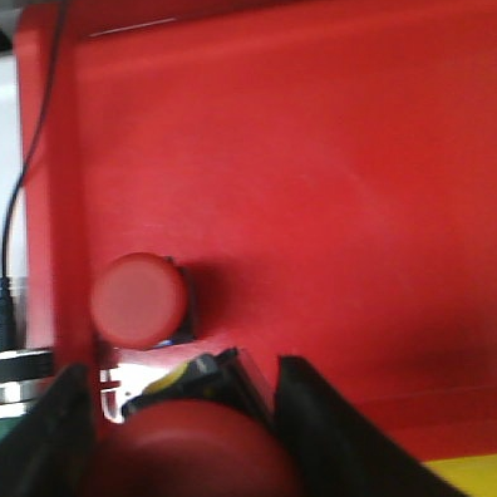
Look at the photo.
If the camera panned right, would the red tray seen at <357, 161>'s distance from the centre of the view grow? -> No.
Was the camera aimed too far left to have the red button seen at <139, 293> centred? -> No.
